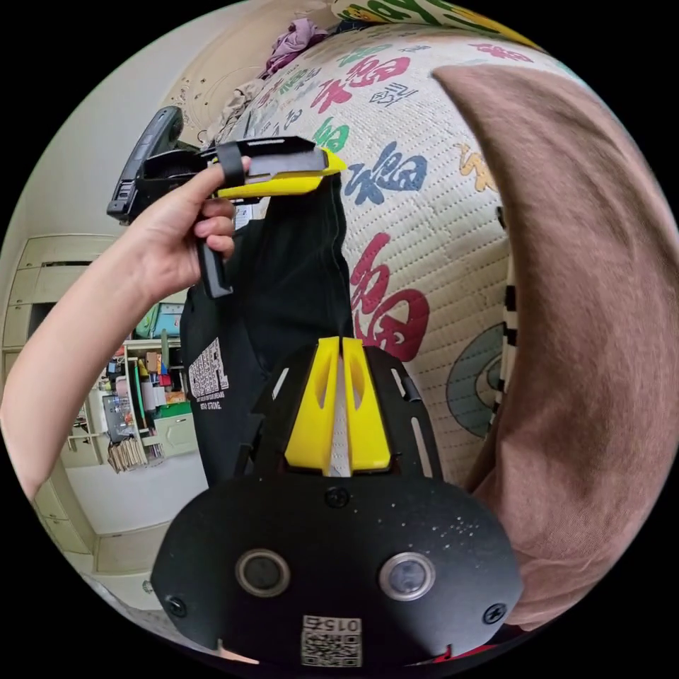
Q: distance between the surface at [262, 257] and the surface at [469, 192] (cm)? Number only.
23.6
Distance of the surface at [469, 192] from the lens (cm)? Number only.
10.7
Could you estimate how far the surface at [478, 448] is from the camera (cm)? Number only.
12.1
How far back from the lens is the surface at [202, 322] (cm)? Number only.
43.2
Estimate the camera's range to the surface at [362, 432]. [cm] Number only.
6.7
Give me the range from the camera to the surface at [275, 347]. [cm] Number only.
24.5
Give me the depth of the surface at [262, 257]. [cm] Number only.
23.2
